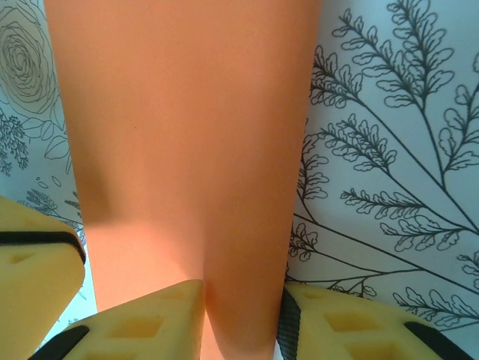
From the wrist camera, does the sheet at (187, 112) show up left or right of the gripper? left
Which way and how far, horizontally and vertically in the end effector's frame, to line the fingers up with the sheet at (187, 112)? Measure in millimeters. 16 mm to the left, 55 mm up
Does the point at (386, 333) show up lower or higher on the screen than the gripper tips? lower
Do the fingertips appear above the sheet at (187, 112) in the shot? no
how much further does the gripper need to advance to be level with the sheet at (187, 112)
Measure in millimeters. 9 mm
